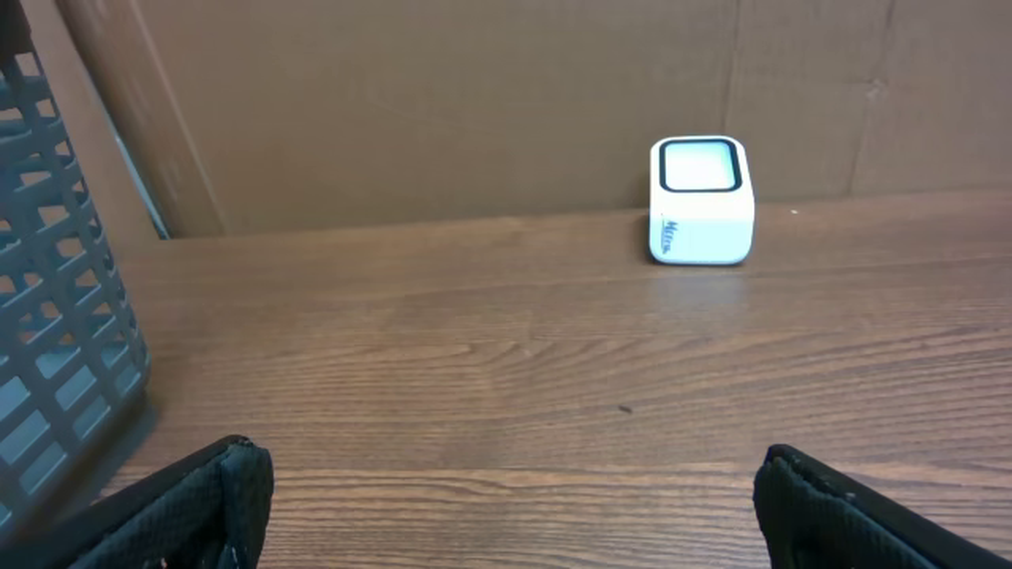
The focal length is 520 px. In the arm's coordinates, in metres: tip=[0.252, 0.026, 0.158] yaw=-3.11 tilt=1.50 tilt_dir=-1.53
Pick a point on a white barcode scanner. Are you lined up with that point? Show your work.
White barcode scanner: at (701, 182)
Going straight down, the gripper lands: below the image
Offset right in the image ≈ 0.172 m
Offset up in the image ≈ 0.395 m
Image right, in the arm's axes = (cos(yaw), sin(yaw)) = (cos(-3.11), sin(-3.11)) = (-1.000, -0.032)
Image up, in the arm's axes = (-sin(yaw), cos(yaw)) = (0.032, -1.000)
Move = offset right · image right + offset up · image up = 0.172 · (-1.000, -0.032) + 0.395 · (0.032, -1.000) = (-0.159, -0.401) m
Goal = tip + move = (0.252, 0.026) + (-0.159, -0.401) = (0.093, -0.375) m
Length of the move = √((-0.159)² + (-0.401)²) = 0.431 m
Lined up (within 0.02 m)? 0.431 ≥ 0.02, so no
